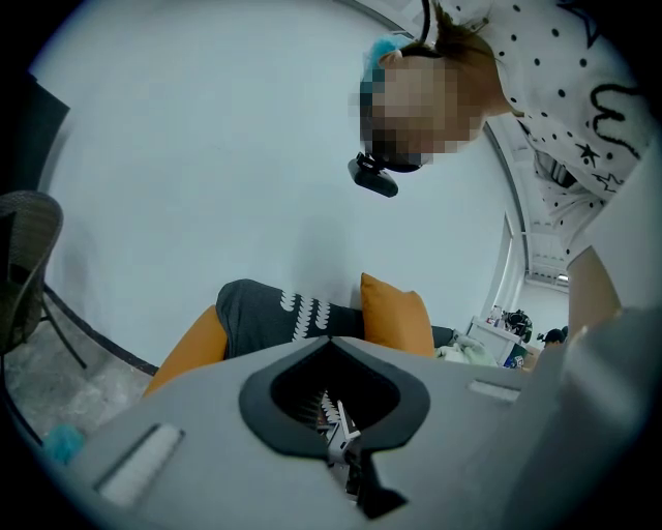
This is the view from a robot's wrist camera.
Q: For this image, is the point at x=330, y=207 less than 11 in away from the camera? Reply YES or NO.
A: NO
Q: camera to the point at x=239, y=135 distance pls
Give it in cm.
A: 36.4 cm
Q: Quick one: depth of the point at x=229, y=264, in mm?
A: 426 mm
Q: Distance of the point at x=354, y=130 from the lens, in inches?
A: 19.2 in
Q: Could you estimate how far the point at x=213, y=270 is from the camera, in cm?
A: 41.0 cm
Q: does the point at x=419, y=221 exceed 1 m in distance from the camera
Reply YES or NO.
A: NO
